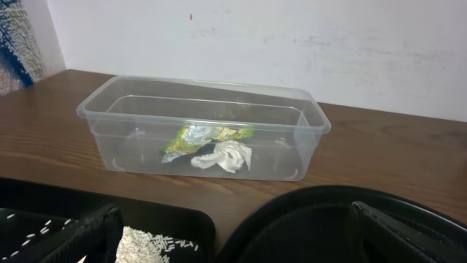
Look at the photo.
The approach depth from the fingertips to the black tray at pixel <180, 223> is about 4.4 in.
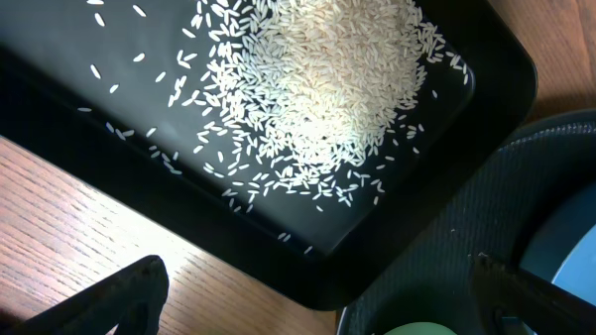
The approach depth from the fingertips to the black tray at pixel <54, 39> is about 3.8 in.
